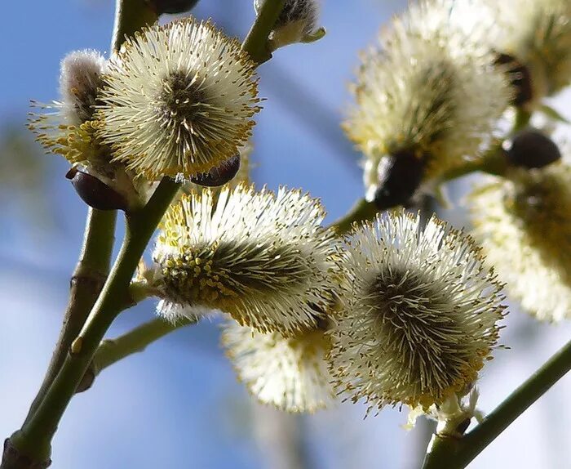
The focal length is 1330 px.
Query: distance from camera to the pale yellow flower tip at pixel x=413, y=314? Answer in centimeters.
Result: 18.0cm
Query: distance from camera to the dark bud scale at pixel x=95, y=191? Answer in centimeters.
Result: 16.6cm
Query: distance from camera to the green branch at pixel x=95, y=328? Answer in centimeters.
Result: 16.2cm
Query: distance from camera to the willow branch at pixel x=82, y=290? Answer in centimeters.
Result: 17.6cm
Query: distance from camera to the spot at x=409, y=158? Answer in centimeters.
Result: 21.7cm
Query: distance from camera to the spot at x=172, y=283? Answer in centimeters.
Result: 17.0cm
